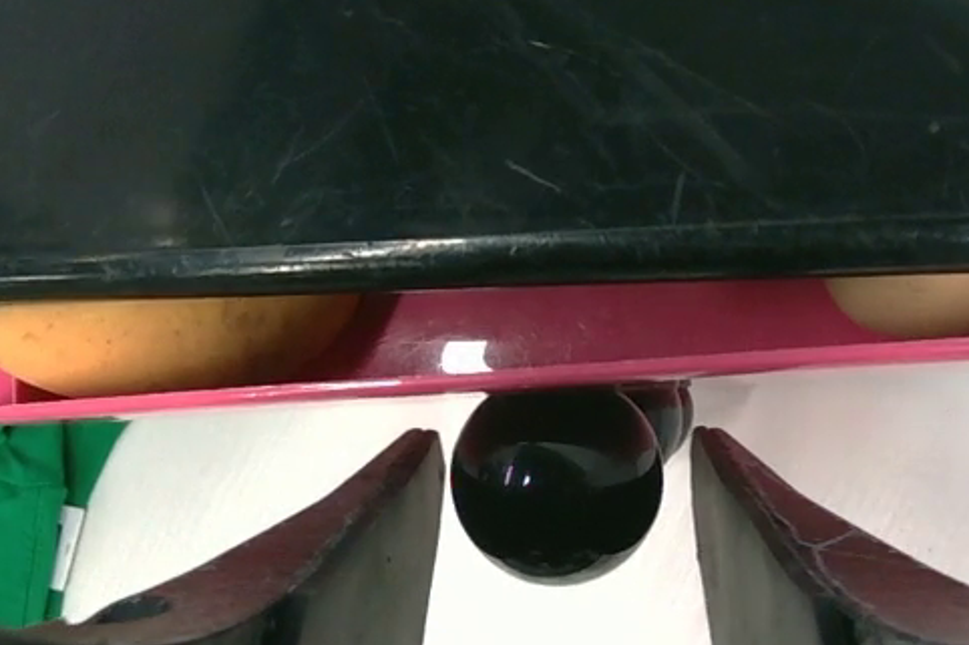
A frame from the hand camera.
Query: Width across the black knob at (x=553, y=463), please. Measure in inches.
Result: It measures about 1 in.
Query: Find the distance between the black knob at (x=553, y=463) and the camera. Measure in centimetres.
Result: Its depth is about 12 cm.
